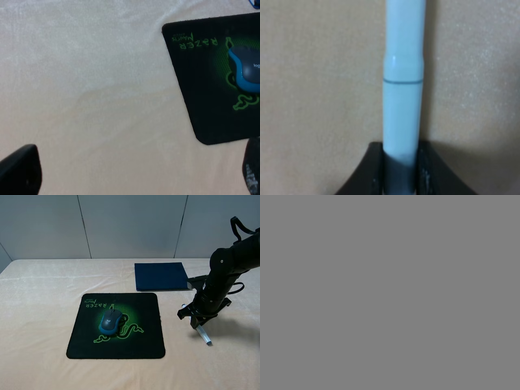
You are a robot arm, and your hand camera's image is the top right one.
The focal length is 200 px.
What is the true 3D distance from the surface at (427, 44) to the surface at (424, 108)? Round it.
1 in
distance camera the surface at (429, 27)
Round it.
3 in
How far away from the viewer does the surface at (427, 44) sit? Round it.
3 in
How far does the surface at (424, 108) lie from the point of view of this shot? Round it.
4 in
